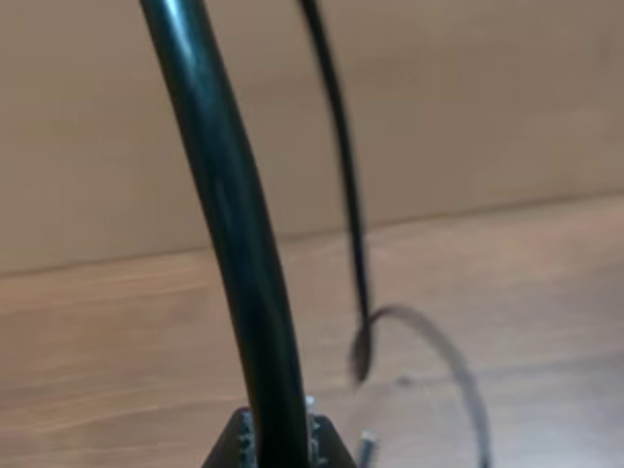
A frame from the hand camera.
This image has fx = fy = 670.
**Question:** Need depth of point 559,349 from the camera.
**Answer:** Approx. 58.1 cm.

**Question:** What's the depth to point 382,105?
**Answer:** Approx. 55.3 cm.

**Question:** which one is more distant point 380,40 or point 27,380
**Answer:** Point 27,380.

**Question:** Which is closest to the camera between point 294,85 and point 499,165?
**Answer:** Point 294,85.

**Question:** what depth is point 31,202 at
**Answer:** Approx. 62.4 cm.

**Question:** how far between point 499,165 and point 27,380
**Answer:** Approx. 48.8 cm.

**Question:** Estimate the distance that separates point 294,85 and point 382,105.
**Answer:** Approx. 7.8 cm.

